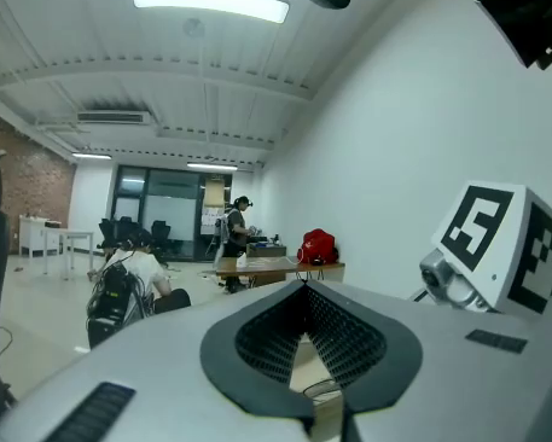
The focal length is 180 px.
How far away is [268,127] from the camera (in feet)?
10.272

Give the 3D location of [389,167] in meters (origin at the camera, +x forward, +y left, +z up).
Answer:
(0.996, -0.726, 0.333)

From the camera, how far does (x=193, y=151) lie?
13.171 feet

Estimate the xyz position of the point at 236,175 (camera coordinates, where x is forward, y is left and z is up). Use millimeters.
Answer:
(4386, 995, 1094)

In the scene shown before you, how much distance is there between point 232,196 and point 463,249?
452.3 centimetres

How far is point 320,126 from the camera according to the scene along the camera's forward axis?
1.864m

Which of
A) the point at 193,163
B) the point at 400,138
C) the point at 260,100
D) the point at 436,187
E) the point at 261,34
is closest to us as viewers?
the point at 436,187

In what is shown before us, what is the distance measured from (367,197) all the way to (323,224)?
26.00 inches

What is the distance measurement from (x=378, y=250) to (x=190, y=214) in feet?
13.781

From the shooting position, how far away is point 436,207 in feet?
2.319

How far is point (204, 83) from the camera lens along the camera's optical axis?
6.433 feet

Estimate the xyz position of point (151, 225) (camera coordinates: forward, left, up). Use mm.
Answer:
(4061, 2970, -170)

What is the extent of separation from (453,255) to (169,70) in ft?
8.729

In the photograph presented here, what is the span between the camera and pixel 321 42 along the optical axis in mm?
1312

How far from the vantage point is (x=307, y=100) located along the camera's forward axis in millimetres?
2075

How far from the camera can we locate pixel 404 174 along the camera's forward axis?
89.1 centimetres

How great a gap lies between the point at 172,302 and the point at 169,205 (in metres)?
3.419

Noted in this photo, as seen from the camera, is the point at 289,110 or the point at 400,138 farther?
the point at 289,110

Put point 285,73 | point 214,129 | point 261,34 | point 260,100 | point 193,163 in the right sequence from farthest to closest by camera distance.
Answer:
1. point 193,163
2. point 214,129
3. point 260,100
4. point 285,73
5. point 261,34

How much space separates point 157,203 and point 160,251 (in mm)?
1132

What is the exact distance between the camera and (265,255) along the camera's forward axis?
108.66 inches

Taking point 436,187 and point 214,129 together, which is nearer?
point 436,187

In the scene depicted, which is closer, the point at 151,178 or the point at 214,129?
the point at 214,129
